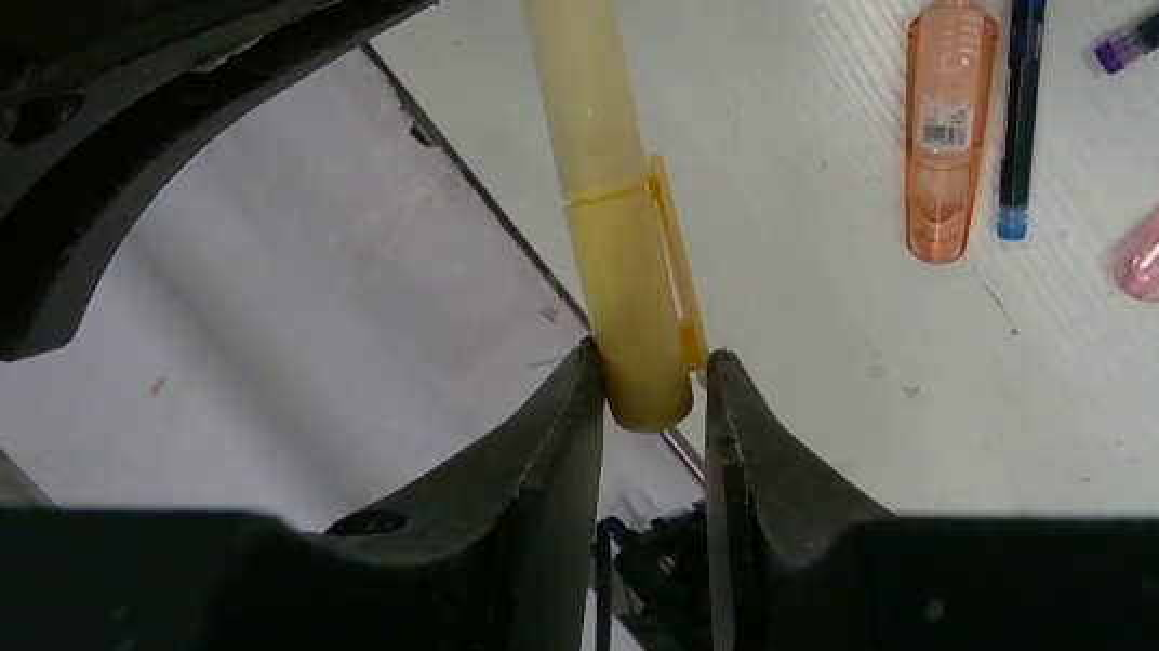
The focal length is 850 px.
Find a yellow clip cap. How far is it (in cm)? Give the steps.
Location: (628, 236)
Edge pixels: (616, 196), (669, 426)
Size in pixels = √((669 - 616)² + (426 - 196)²) = 236 px
Actual size ≈ 3.9 cm
Depth = focal length × actual size / size in pixels = 850 × 3.9 / 236 = 14.0 cm
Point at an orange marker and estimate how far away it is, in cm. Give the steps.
Location: (954, 33)
Edge pixels: (908, 74), (989, 85)
Size in pixels = √((989 - 908)² + (85 - 74)²) = 82 px
Actual size ≈ 2.5 cm
Depth = focal length × actual size / size in pixels = 850 × 2.5 / 82 = 25.9 cm
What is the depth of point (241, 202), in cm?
44.4
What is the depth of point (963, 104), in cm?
26.4
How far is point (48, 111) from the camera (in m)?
0.099
